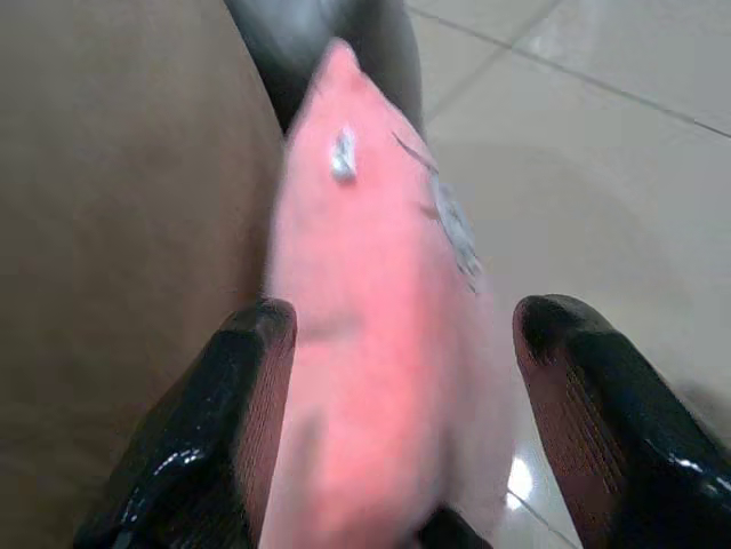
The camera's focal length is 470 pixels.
Question: Which one's nearer, the spot at pixel (382,470) or the pillow at (376,285)?
Answer: spot at pixel (382,470)

Question: How much distance separates the camera from the spot at pixel (224,56) (inches)? Leave out the unit.
Answer: 12.0

Question: closer to camera: the spot at pixel (314,520) or the spot at pixel (362,106)?
Answer: spot at pixel (314,520)

Question: How much distance separates the camera from the spot at pixel (450,310) (inches)? Leave out the unit.
Answer: 8.4

Question: What's the camera's distance to the spot at pixel (313,224) (inches)? Leave out the unit.
Answer: 9.0

Question: What distance is the spot at pixel (417,293) from the camera at (inches)? Leave out the unit.
Answer: 7.9

